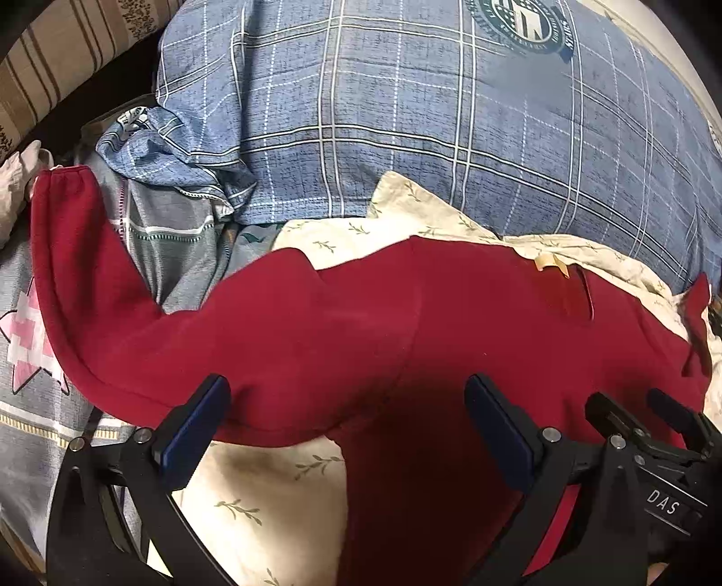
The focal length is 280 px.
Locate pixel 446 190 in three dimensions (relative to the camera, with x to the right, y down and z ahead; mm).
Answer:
(108, -114, 275)

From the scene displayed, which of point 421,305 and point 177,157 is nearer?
point 421,305

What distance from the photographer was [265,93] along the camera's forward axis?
258 millimetres

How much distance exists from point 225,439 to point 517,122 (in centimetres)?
37.7

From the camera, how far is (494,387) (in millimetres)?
90

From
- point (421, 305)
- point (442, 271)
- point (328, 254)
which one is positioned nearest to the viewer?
point (421, 305)

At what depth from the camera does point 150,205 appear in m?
0.227

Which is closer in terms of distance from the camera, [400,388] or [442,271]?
[400,388]

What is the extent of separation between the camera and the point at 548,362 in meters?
0.153

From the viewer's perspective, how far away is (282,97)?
0.843 ft

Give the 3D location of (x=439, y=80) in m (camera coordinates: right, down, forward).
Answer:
(0.099, -0.233, 0.222)

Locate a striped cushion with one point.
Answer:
(48,53)

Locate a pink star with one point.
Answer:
[27,343]

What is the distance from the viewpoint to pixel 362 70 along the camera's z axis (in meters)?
0.230

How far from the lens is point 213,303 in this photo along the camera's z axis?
0.161m

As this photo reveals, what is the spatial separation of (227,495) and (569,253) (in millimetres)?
395

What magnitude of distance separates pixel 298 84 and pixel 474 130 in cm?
20.3

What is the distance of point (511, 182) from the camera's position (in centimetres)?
25.1

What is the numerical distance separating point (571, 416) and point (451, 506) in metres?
0.104
